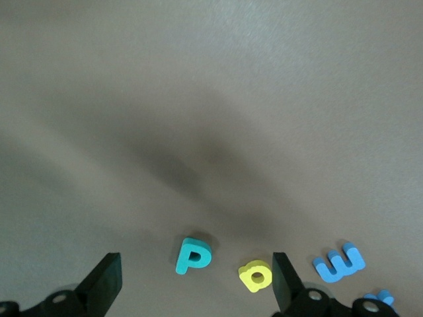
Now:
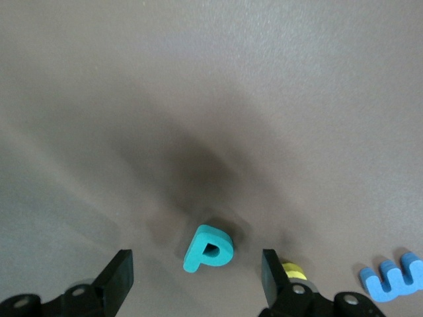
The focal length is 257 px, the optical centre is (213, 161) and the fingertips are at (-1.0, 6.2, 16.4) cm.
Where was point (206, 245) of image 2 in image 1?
[190, 253]
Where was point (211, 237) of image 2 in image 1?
[194, 246]
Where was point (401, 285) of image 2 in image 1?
[344, 268]
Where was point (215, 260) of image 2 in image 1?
[198, 263]
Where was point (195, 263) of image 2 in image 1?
[184, 266]
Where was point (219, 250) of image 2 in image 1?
[200, 256]
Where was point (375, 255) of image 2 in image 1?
[323, 247]
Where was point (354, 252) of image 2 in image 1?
[308, 246]
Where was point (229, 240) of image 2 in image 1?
[208, 247]
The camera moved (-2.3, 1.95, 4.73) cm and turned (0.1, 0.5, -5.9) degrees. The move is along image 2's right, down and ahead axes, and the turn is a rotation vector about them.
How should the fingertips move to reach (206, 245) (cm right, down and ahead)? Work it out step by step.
Match in image 1: (190, 253)
Lens distortion: small
With the camera's turn undone = (190, 253) rotated by (-0.1, -0.5, 5.9) degrees = (178, 251)
Disparity in x = 178 - 206 = -28 px
Pixels from centre = 178 - 213 = -35 px
Depth = (focal length * move right - pixels from centre * move ahead) / disparity = (257 * (-2.3) - (-35) * 4.73) / (-28) = (-591.1 - (-165.55)) / (-28) = -425.55 / (-28) = 15.2 cm
Right of the camera = (x - centre x) * depth / focal length = (206 - 213) * 15.2 / 257 = -0.4 cm
Down from the camera = (y - centre y) * depth / focal length = (245 - 161) * 15.2 / 257 = 5.0 cm
Offset = (right, down, depth) - fingertips = (-0.4, 5.0, 15.2) - (-1.0, 6.2, 16.4) = (0.6, -1.2, -1.2) cm
Is that point where the fingertips would close? maybe
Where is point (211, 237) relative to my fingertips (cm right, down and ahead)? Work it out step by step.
Match in image 1: (194, 246)
Lens distortion: small
With the camera's turn undone = (194, 246) rotated by (-0.1, -0.5, 5.9) degrees = (183, 244)
Disparity in x = 183 - 211 = -28 px
Pixels from centre = 183 - 213 = -30 px
Depth = (focal length * move right - pixels from centre * move ahead) / disparity = (257 * (-2.3) - (-30) * 4.73) / (-28) = (-591.1 - (-141.9)) / (-28) = -449.2 / (-28) = 16.0 cm
Right of the camera = (x - centre x) * depth / focal length = (211 - 213) * 16.0 / 257 = -0.1 cm
Down from the camera = (y - centre y) * depth / focal length = (237 - 161) * 16.0 / 257 = 4.7 cm
Offset = (right, down, depth) - fingertips = (-0.1, 4.7, 16.0) - (-1.0, 6.2, 16.4) = (0.9, -1.5, -0.4) cm
Is that point where the fingertips would close? maybe
